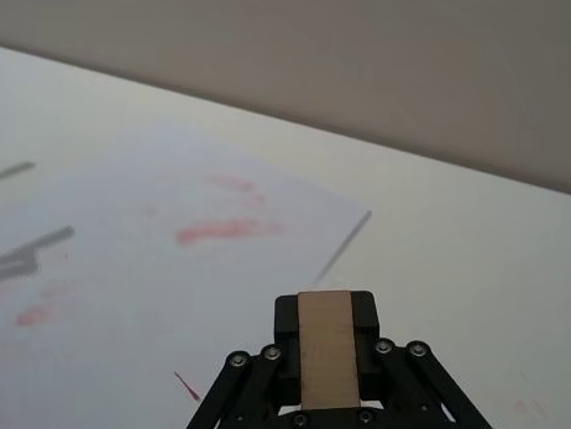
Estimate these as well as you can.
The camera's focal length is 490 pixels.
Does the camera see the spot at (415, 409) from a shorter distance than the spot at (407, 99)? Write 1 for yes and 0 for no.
1

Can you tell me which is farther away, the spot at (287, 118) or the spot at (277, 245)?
spot at (287, 118)

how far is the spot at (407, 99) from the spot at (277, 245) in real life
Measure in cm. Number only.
16.0

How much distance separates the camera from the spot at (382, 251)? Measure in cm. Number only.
33.3

